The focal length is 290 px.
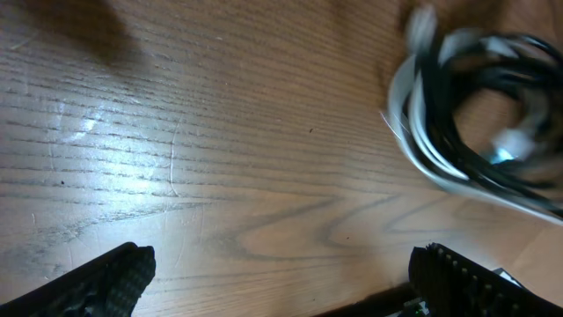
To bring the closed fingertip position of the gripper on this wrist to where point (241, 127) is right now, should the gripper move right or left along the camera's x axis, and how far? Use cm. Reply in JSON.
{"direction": "left", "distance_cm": 2.3}

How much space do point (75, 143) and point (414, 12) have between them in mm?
198

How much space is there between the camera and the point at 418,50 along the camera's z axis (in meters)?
0.19

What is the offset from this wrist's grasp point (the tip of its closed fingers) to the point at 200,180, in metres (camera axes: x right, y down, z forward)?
(-0.049, -0.021, 0.075)

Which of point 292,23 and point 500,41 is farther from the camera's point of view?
point 500,41

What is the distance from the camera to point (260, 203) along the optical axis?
8.05 inches

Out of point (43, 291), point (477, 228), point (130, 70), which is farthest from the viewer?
point (477, 228)

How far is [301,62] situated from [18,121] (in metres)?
0.13

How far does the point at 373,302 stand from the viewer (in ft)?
1.45

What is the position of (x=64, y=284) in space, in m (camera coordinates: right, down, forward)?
(-0.050, 0.029, 0.065)

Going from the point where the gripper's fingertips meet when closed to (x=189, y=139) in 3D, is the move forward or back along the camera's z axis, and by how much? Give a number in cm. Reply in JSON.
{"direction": "forward", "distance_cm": 5.7}

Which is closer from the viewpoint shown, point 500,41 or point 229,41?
point 229,41

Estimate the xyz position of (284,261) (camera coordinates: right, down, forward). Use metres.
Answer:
(0.001, 0.093, 0.262)

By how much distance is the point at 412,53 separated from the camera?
0.625 feet

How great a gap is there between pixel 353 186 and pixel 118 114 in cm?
18.3

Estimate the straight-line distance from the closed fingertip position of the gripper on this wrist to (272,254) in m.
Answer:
0.16

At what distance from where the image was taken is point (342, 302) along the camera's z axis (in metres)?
0.39

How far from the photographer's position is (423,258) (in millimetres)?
96

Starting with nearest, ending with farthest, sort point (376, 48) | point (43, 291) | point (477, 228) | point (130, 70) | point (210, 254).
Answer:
point (43, 291) < point (130, 70) < point (376, 48) < point (210, 254) < point (477, 228)

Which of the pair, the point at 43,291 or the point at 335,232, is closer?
the point at 43,291

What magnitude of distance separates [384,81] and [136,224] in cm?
18.2

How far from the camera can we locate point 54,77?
11.2 centimetres

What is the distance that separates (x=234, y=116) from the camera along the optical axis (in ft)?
0.52

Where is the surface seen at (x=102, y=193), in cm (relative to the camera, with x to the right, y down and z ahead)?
(-9.4, 1.8, 14.6)

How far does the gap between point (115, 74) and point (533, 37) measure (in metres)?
0.32

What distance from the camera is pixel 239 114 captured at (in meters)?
0.16

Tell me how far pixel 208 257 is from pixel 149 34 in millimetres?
156
